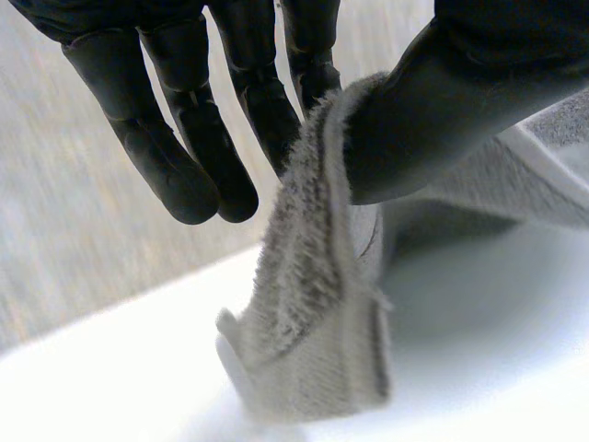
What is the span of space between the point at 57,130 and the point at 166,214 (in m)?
0.166

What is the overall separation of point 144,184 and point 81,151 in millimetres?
84

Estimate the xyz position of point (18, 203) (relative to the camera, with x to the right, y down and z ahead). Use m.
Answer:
(-0.343, -0.025, 0.443)

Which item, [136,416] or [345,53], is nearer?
[136,416]

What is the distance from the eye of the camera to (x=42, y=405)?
0.363 meters

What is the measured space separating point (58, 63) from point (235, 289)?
344 millimetres

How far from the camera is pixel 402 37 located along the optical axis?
59.2 cm

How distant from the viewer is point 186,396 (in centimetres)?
32.5

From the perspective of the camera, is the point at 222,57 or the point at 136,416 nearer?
the point at 136,416

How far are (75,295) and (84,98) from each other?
0.864 feet

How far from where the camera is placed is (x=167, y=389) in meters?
0.338

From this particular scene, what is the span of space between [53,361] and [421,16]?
0.736 m

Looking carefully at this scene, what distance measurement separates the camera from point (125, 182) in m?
0.485

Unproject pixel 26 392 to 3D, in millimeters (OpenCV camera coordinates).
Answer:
(-292, 183, 388)

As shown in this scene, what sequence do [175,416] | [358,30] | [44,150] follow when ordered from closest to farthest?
[175,416], [44,150], [358,30]

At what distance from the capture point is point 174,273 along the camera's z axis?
1.786 ft

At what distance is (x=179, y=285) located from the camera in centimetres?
52.8

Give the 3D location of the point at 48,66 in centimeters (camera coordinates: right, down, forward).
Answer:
(-28.7, -18.3, 41.6)

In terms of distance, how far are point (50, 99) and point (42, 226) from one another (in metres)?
0.158

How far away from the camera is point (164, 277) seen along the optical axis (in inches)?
21.24

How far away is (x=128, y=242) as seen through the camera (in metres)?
0.507

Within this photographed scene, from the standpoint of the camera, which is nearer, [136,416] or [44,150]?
[136,416]

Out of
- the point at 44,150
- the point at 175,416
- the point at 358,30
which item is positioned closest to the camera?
the point at 175,416
